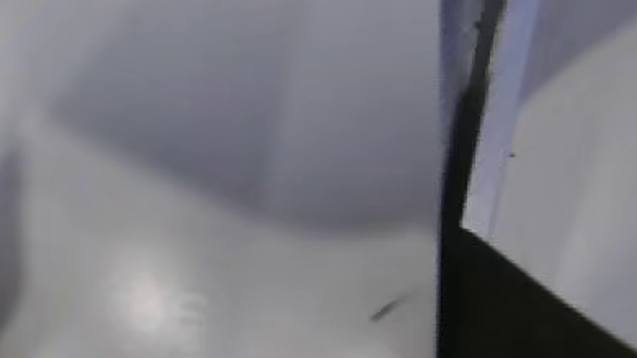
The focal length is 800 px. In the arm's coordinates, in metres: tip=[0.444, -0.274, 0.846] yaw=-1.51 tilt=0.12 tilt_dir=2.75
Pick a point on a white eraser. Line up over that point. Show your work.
White eraser: at (198, 192)
Spot straight below the gripper: (193, 280)
Offset right in the image ≈ 0.001 m
Offset up in the image ≈ 0.023 m
Image right, in the arm's axes = (cos(yaw), sin(yaw)) = (cos(-1.51), sin(-1.51)) = (0.061, -0.998)
Image up, in the arm's axes = (-sin(yaw), cos(yaw)) = (0.998, 0.061)
Move = offset right × image right + offset up × image up = 0.001 × (0.061, -0.998) + 0.023 × (0.998, 0.061) = (0.023, 0.000) m
New position = tip + move = (0.444, -0.274) + (0.023, 0.000) = (0.467, -0.274) m
Distance to move = √(0.023² + 0.000²) = 0.023 m
Already lined up (within 0.02 m)? 0.023 ≥ 0.02, so no
